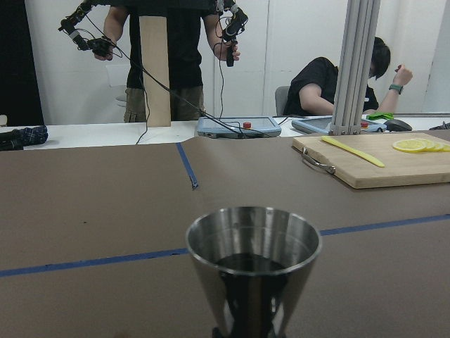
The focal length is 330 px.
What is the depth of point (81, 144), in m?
1.038
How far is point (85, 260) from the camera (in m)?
0.320
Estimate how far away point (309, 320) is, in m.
0.254
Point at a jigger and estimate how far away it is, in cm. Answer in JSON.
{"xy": [254, 253], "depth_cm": 20.9}
